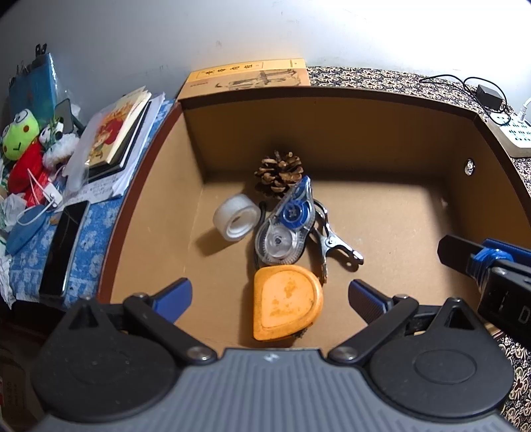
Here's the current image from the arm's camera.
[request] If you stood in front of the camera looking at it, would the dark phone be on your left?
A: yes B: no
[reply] B
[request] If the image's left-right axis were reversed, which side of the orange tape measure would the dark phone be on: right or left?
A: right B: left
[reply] A
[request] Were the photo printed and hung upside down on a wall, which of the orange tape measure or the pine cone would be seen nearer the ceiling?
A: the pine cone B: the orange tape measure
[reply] B
